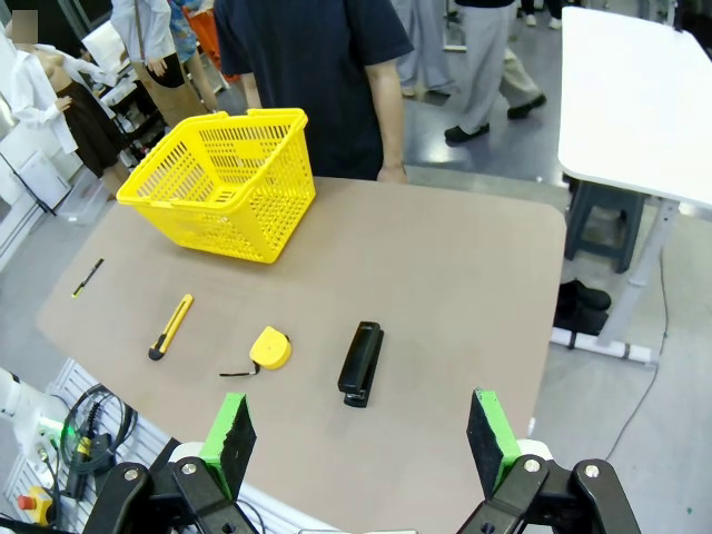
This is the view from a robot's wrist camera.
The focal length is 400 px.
Check whether the distance from the camera to the stapler at (361,363) exceeds 40 in.
=> No.
How far away does the point at (636,98) sit from the point where this was shot?
=> 31.6 in.
How far does the point at (373,463) lie from the point of view of this shot?
=> 19.2 in.
Estimate depth: the point at (666,82).
=> 32.3 in.
closest to cam between the point at (302,159) and the point at (251,189)?
=> The point at (251,189).
